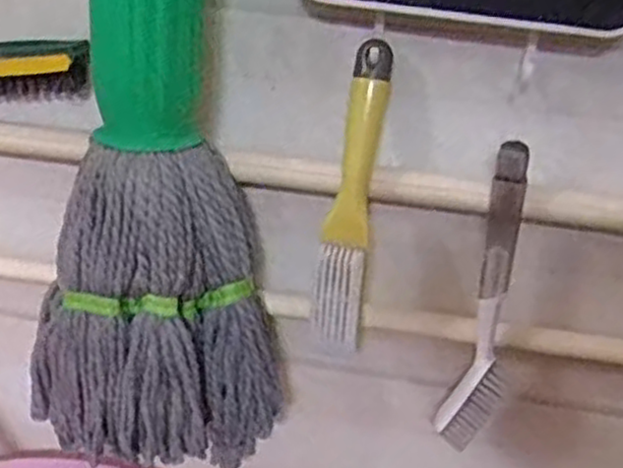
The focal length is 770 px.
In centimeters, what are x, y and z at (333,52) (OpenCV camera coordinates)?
(1.5, -12.7, 53.9)

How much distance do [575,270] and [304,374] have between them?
24.6 cm

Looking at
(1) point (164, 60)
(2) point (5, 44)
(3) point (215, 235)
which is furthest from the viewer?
(2) point (5, 44)

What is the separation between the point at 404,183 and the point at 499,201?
0.073m

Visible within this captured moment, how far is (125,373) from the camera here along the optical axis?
56.0cm

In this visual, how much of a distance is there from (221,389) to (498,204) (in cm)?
24.7

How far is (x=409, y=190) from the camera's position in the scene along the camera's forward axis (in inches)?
22.97

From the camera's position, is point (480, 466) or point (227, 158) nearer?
point (227, 158)

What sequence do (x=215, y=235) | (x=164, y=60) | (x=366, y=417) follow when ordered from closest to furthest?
(x=164, y=60), (x=215, y=235), (x=366, y=417)

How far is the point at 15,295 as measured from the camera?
70.0cm

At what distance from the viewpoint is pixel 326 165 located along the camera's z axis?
564 millimetres

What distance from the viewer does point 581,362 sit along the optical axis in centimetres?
63.1

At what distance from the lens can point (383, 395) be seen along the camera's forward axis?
669 millimetres

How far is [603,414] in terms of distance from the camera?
2.184 ft

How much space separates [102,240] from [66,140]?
122 mm

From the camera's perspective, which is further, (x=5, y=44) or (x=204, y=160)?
(x=5, y=44)

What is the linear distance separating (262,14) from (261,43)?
0.022 m

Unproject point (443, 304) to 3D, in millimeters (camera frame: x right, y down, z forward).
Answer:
(107, 57, 631)

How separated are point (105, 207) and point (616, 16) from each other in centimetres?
35.4

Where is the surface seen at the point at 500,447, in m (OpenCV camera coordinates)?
(0.167, 0.189, 0.696)

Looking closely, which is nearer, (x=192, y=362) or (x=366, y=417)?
(x=192, y=362)

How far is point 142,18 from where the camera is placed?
0.473 meters

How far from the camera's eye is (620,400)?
65.0cm
